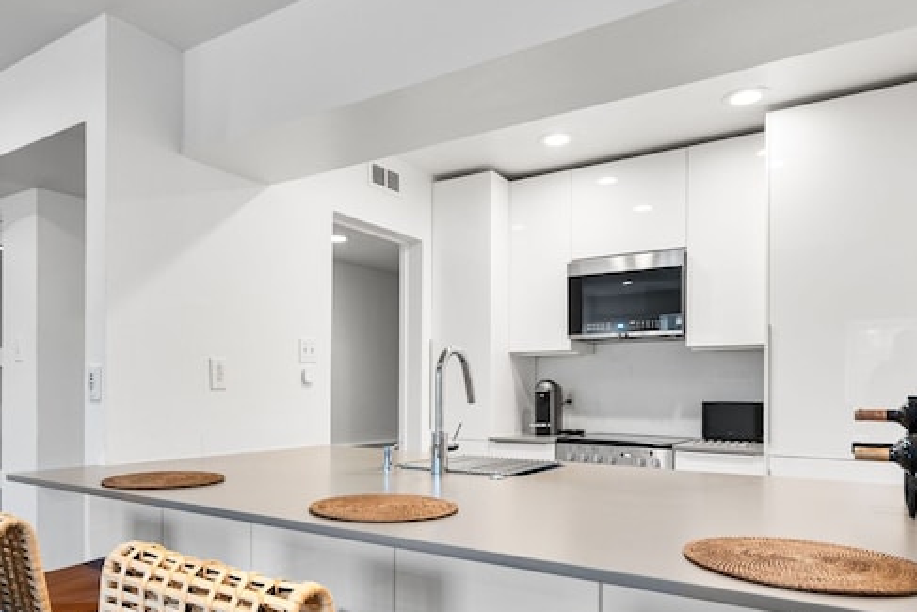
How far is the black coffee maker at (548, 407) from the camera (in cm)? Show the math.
Opposite edges: (548, 379), (548, 435)
Real size ≈ 34.5 cm
Size in pixels = 435 - 379 = 56 px
Focal length ≈ 670 px
Distance = focal length * real size / size in pixels = 670 * 34.5 / 56 = 412.8 cm
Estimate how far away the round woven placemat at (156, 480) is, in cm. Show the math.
Opposite edges: (101, 483), (225, 477)
Real size ≈ 32.8 cm
Size in pixels = sqrt((225 - 101)^2 + (483 - 477)^2) = 124 px
Distance = focal length * real size / size in pixels = 670 * 32.8 / 124 = 177.2 cm
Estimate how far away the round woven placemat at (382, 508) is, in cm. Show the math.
Opposite edges: (308, 508), (458, 508)
Real size ≈ 30.4 cm
Size in pixels = 458 - 308 = 150 px
Distance = focal length * real size / size in pixels = 670 * 30.4 / 150 = 135.8 cm
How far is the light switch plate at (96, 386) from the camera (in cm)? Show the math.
Opposite edges: (94, 365), (95, 403)
Real size ≈ 13.0 cm
Size in pixels = sqrt((95 - 94)^2 + (403 - 365)^2) = 38 px
Distance = focal length * real size / size in pixels = 670 * 13.0 / 38 = 229.2 cm
